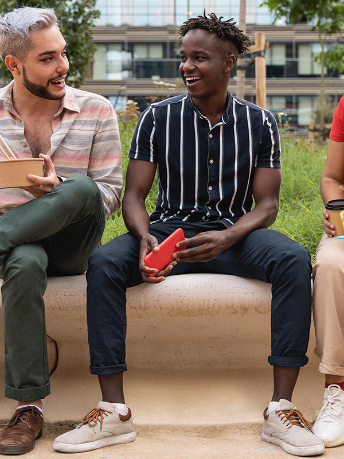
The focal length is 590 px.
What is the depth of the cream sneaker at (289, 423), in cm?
217.2
